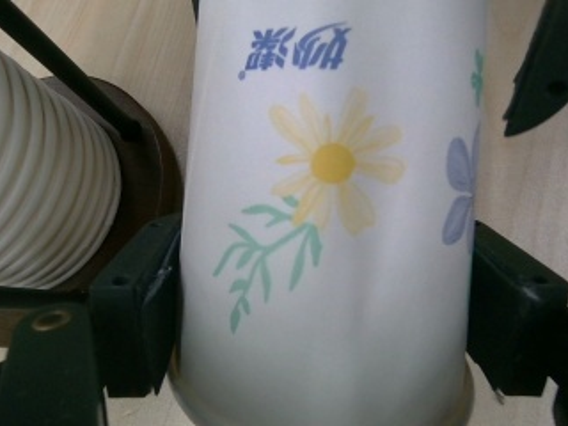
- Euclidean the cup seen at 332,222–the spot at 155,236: 43 mm.
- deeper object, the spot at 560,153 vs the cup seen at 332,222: The spot at 560,153.
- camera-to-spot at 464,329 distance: 60 mm.
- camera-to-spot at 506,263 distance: 65 mm.
